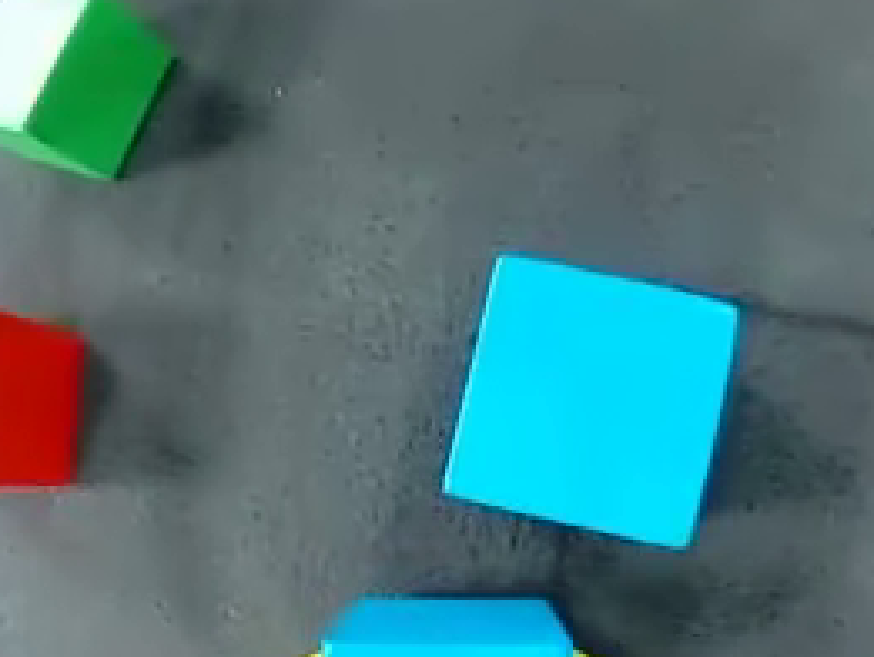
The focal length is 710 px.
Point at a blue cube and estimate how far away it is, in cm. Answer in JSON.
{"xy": [597, 383], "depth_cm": 8.1}
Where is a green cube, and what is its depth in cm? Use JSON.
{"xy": [61, 75], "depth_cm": 9.9}
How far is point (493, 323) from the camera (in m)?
0.083
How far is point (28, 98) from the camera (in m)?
0.096
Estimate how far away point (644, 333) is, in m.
0.080
